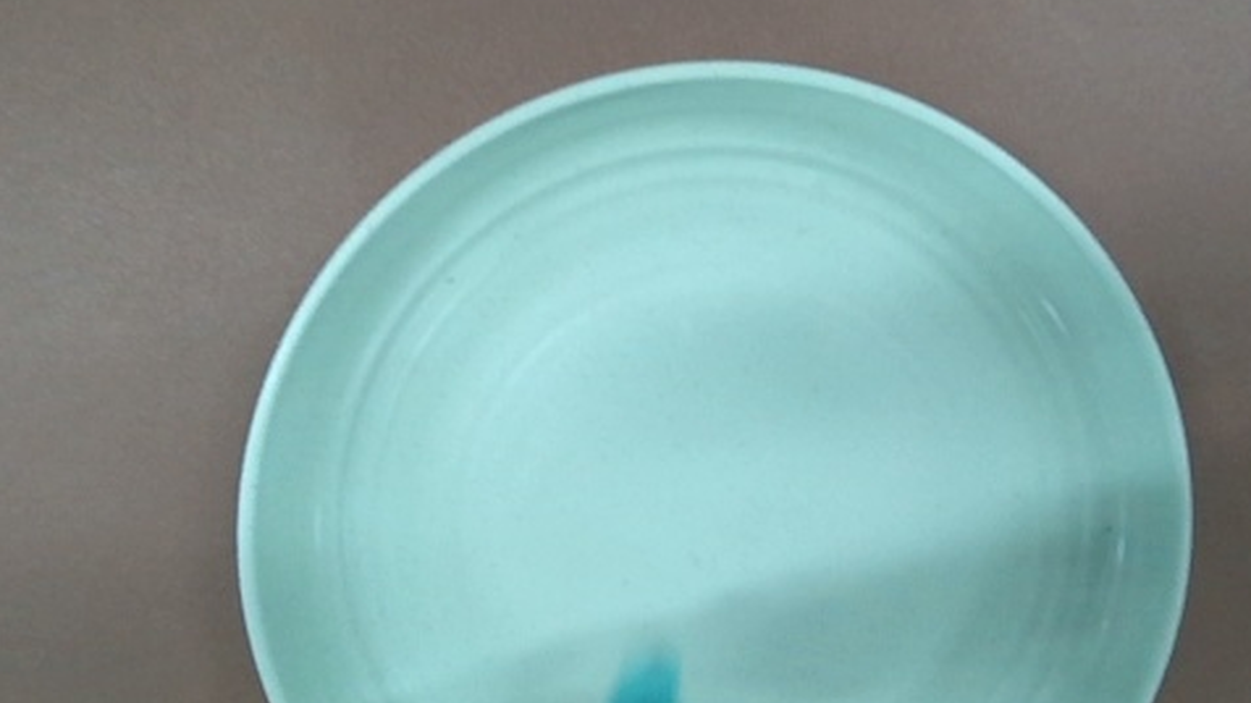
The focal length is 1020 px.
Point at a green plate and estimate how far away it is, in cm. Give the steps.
Location: (722, 373)
Opposite edges: (266, 688), (1153, 336)
Size in the image = √((1153 - 266)² + (688 - 336)²) = 954 px
Physical size ≈ 19.6 cm
Distance from the camera = focal length × physical size / size in the image = 1020 × 19.6 / 954 = 21.0 cm
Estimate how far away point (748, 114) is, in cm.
20.6
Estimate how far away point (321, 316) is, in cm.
19.9
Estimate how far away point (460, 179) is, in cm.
20.0
